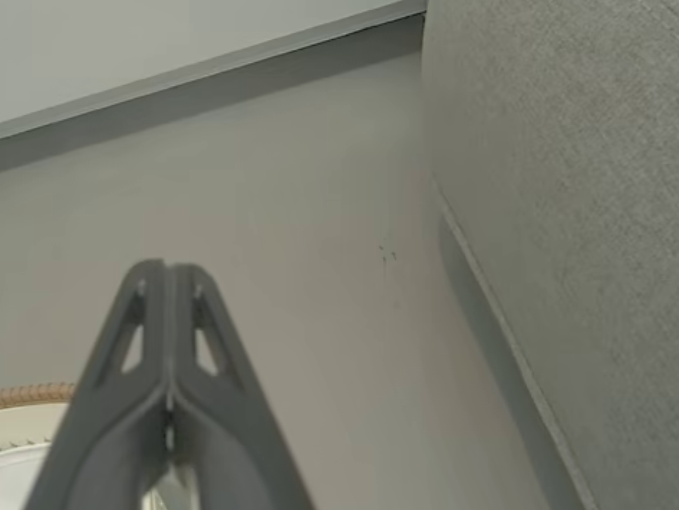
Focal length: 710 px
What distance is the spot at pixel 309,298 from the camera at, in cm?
I'd say 61.5 cm.

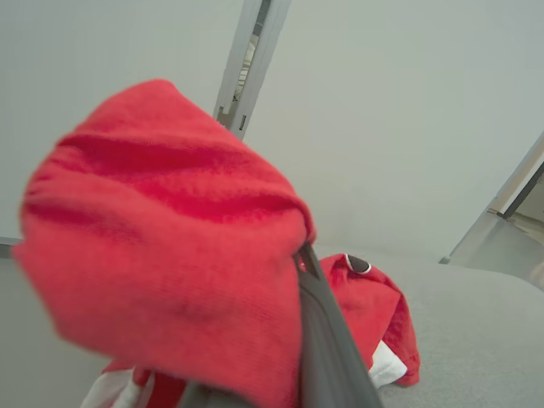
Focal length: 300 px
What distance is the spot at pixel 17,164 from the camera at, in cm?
I'd say 59.5 cm.

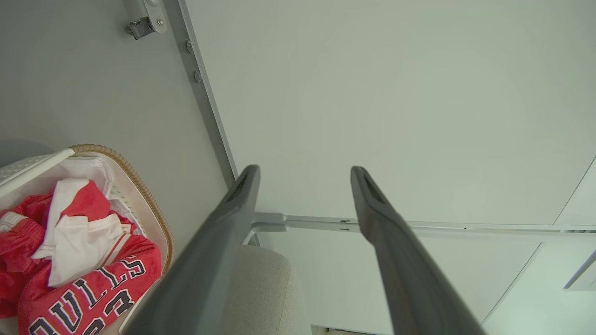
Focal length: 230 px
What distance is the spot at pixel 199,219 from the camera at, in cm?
I'd say 75.2 cm.

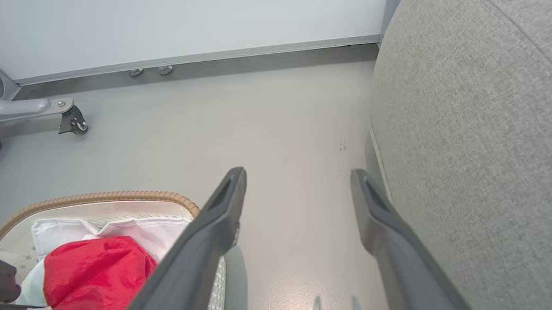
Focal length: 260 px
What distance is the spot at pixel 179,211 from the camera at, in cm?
I'd say 33.7 cm.

